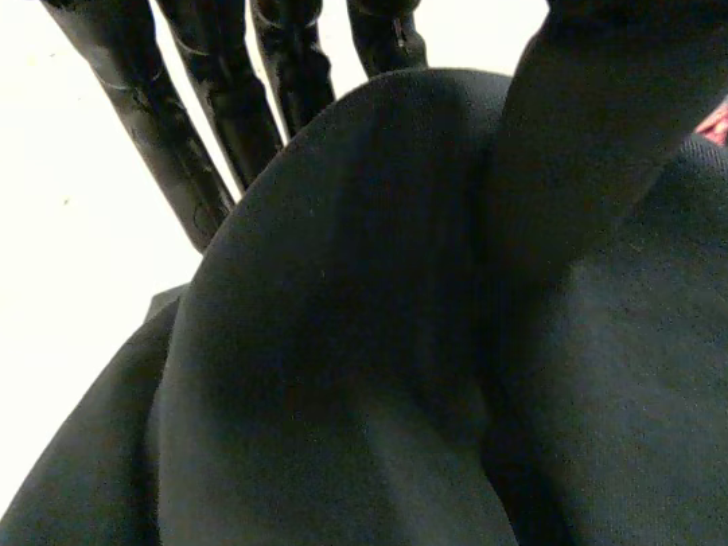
| depth at the point at (57, 158) | 0.618 meters. |
| the point at (82, 258) distance from lens | 0.664 meters. |
| the point at (73, 269) distance to camera | 0.661 meters. |
| the point at (136, 303) depth (from camera) | 0.576 meters. |
| the point at (12, 28) range from camera | 0.562 meters. |
| depth of the point at (16, 35) | 0.565 meters. |
| depth to the point at (6, 70) | 0.570 meters. |
